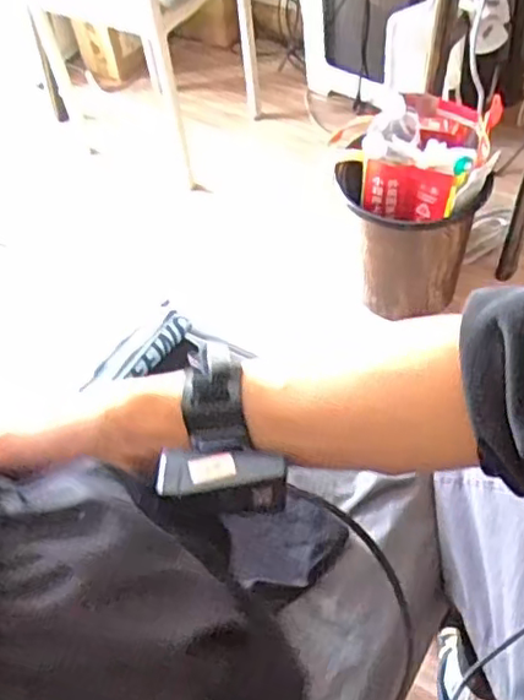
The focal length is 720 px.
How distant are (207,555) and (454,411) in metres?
0.156

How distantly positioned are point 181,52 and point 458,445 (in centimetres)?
194.4

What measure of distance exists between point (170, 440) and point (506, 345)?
7.90 inches

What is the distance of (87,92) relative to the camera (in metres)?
2.016

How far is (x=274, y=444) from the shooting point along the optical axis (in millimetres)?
404

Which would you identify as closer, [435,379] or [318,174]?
[435,379]

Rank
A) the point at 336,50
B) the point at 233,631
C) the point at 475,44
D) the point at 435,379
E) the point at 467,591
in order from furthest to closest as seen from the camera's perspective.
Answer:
the point at 336,50 > the point at 475,44 > the point at 467,591 > the point at 435,379 > the point at 233,631

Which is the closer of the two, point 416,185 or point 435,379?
point 435,379

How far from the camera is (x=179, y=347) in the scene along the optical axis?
0.808 m

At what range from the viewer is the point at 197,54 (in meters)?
2.085

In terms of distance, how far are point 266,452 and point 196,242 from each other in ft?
4.394

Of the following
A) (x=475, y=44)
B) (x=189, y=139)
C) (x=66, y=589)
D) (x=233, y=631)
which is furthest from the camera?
(x=189, y=139)

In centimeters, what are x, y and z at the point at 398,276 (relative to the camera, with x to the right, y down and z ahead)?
(24.5, -12.9, 128.5)

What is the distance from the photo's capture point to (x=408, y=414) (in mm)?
381

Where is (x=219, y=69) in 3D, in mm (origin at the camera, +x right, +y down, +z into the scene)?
(-115, -775, 2068)

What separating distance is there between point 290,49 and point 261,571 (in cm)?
183.5

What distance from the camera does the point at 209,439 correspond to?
0.406 meters

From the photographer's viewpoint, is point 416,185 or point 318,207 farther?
point 318,207

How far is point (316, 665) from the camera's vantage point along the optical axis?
2.006ft

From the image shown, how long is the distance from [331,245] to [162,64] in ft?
1.788

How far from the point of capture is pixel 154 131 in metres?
1.735

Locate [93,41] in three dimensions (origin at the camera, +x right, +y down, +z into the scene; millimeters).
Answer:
(-459, -840, 2056)

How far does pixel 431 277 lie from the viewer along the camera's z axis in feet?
4.241
